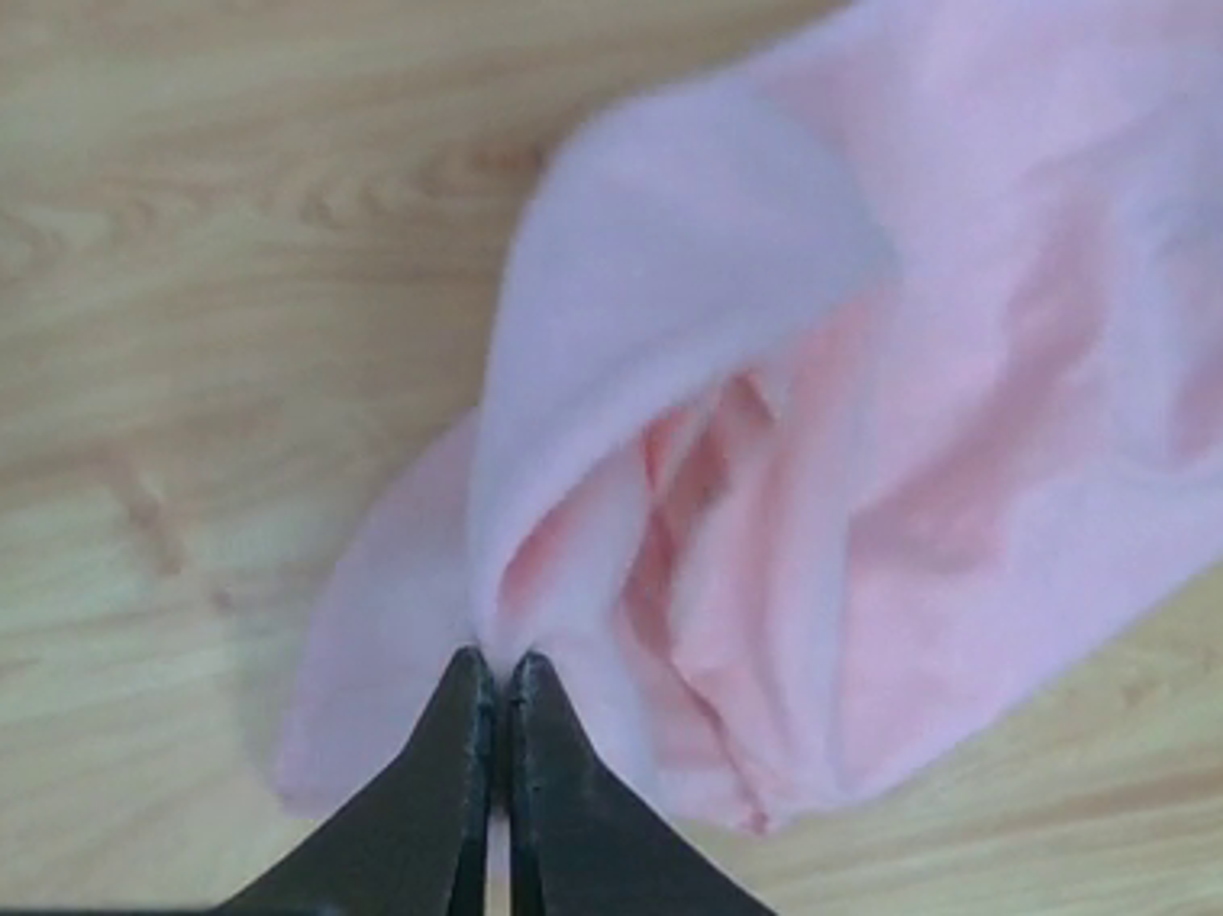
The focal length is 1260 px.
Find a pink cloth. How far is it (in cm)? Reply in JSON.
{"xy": [989, 308], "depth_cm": 37.9}
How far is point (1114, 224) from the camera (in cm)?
38.2
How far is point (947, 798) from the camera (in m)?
0.414
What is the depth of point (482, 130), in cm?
40.1
